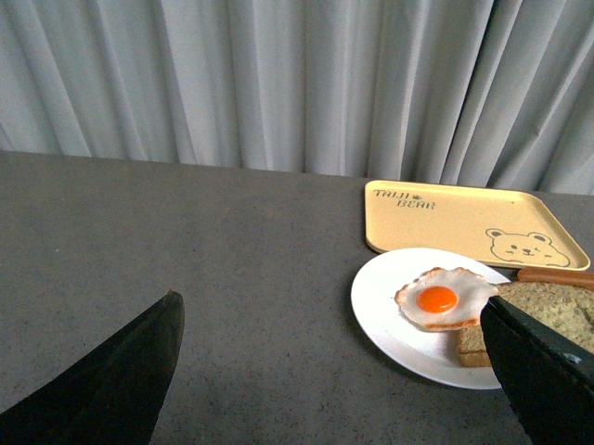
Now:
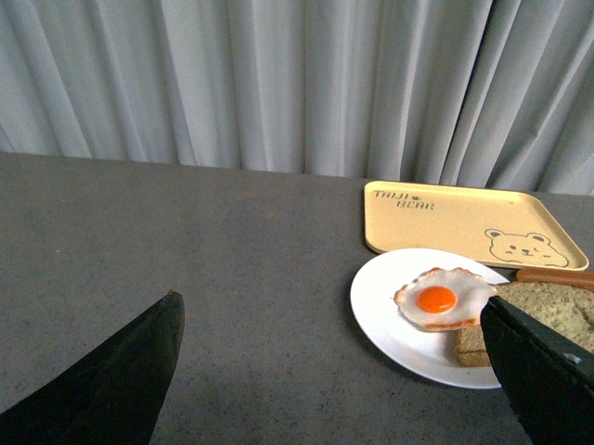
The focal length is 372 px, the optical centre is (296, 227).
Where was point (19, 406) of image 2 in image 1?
on the gripper
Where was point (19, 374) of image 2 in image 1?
[17, 373]
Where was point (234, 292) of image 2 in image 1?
[234, 292]
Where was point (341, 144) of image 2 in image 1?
[341, 143]
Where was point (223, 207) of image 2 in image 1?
[223, 206]
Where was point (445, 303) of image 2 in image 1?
[446, 303]
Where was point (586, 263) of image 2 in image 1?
[587, 263]
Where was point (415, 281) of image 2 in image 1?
[416, 281]
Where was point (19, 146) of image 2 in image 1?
[19, 144]
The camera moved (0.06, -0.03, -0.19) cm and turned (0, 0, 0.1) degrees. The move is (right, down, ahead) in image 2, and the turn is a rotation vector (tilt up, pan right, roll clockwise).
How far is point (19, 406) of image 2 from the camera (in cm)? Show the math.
Match in image 1: it moves with the camera, so can't triangulate
Depth by eye ≈ 6.1 cm
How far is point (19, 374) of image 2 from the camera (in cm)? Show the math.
Match in image 1: (17, 373)
Lens distortion: small
Corrected for the turn = (17, 373) rotated by (0, 0, -0.1) degrees = (17, 373)
Disparity in x = 17 - 19 = -2 px, too small to triangulate
Depth by eye ≈ 35.2 cm
